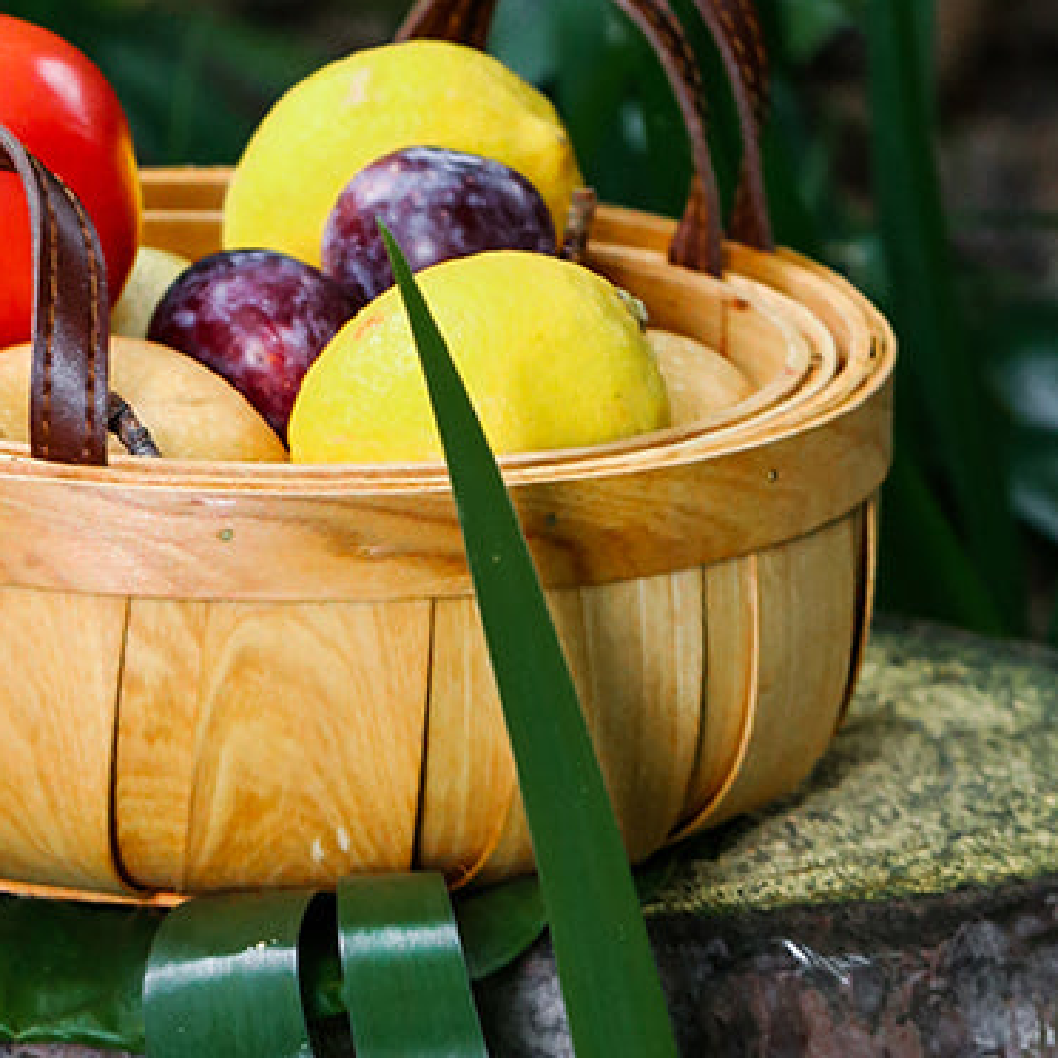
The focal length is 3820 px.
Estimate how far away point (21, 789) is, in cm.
70.8
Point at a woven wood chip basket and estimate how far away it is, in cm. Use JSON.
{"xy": [186, 578], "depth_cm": 68.4}
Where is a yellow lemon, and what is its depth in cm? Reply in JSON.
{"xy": [501, 356], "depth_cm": 72.5}
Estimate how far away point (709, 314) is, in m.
0.822
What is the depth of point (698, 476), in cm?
69.8
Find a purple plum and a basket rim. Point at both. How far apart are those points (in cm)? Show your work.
Purple plum: at (430, 214), depth ≈ 78.3 cm
Basket rim: at (237, 507), depth ≈ 68.0 cm
Offset in the image plane ≈ 6.8 cm
Depth offset = 78.3 − 68.0 = 10.3 cm
Straight-line distance = √(offset in the image plane² + depth offset²) = √(6.8² + 10.3²) = 12.3 cm
